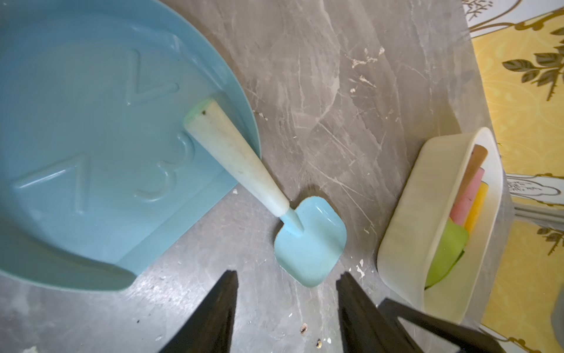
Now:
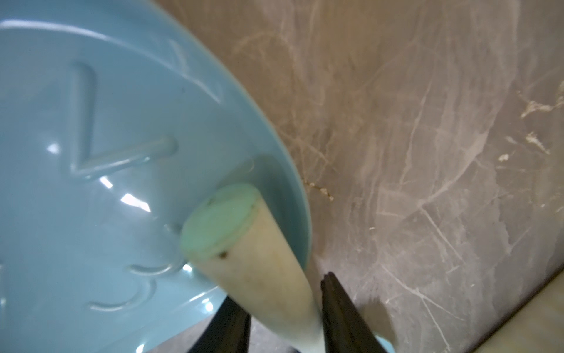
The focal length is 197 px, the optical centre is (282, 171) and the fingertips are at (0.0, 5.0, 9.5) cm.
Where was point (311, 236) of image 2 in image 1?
[261, 143]
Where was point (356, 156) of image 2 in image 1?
[273, 93]
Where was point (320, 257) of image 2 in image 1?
[270, 158]
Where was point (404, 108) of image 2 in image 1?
[290, 66]
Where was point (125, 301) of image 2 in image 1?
[159, 190]
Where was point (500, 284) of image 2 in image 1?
[385, 172]
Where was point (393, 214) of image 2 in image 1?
[304, 127]
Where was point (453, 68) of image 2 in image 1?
[308, 45]
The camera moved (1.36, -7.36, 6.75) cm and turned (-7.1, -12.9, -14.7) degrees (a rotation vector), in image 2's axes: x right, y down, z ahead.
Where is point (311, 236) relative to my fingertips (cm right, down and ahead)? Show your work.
Same point in image 1: (261, 143)
Lens distortion: small
With the camera's turn undone = (261, 143) rotated by (7.1, 12.9, 14.7) degrees = (316, 119)
Shift in y = 119 − 236 = -117 px
Pixels from centre = 119 − 171 = -52 px
Depth = (focal length × move down − pixels from centre × move ahead) / shift = (197 × (-7.36) − (-52) × 6.75) / (-117) = (-1449.92 − (-351)) / (-117) = -1098.92 / (-117) = 9.4 cm
Right of the camera ≈ 1.4 cm
Down from the camera ≈ 2.9 cm
Offset = (right, down, depth) − fingertips = (1.4, 2.9, 9.4) − (0.0, 5.0, 9.5) = (1.4, -2.1, -0.1) cm
Between the fingers? no
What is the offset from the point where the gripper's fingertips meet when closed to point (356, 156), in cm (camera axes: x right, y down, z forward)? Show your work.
Same point in image 1: (273, 93)
Lens distortion: small, but non-square pixels can throw off triangulation
Depth by eye ≈ 9.3 cm
Right of the camera = (x − centre x) × depth / focal length = (356 − 282) × 9.3 / 197 = 3.5 cm
Down from the camera = (y − centre y) × depth / focal length = (156 − 171) × 9.3 / 197 = -0.7 cm
Offset = (right, down, depth) − fingertips = (3.5, -0.7, 9.3) − (0.0, 5.0, 9.5) = (3.5, -5.7, -0.2) cm
Between the fingers? no
